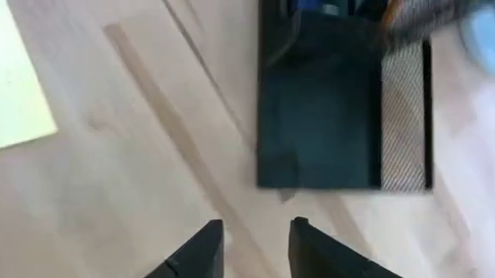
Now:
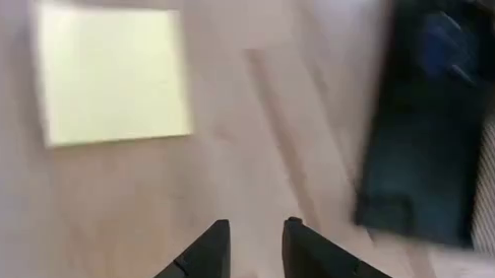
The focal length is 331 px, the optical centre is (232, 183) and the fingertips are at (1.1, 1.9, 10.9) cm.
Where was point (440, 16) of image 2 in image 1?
out of view
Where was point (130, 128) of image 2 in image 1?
out of view
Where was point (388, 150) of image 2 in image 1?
[281, 106]
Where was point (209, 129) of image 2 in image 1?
[80, 120]
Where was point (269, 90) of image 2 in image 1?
[141, 65]
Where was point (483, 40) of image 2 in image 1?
out of view
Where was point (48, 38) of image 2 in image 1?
out of view
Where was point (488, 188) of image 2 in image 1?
[390, 130]
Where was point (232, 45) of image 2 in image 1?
[90, 22]
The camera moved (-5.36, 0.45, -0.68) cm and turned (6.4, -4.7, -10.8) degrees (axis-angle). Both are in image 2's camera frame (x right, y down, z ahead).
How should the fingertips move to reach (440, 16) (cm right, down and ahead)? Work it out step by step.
In image 1: out of view, so can't triangulate
Depth by eye ≈ 23.3 cm
Right of the camera ≈ 14.8 cm
Down from the camera ≈ -11.9 cm
Offset = (right, down, depth) − fingertips = (14.8, -11.9, 23.3) − (1.1, 1.9, 10.9) = (13.7, -13.8, 12.4) cm
Between the fingers? no
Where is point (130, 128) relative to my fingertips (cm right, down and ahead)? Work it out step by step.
In image 1: out of view, so can't triangulate
Depth by eye ≈ 19.1 cm
Right of the camera = (x − centre x) × depth ÷ focal length = (130 − 232) × 19.1 ÷ 331 = -5.9 cm
Down from the camera = (y − centre y) × depth ÷ focal length = (128 − 183) × 19.1 ÷ 331 = -3.2 cm
Offset = (right, down, depth) − fingertips = (-5.9, -3.2, 19.1) − (1.1, 1.9, 10.9) = (-7.0, -5.1, 8.2) cm
Between the fingers? no
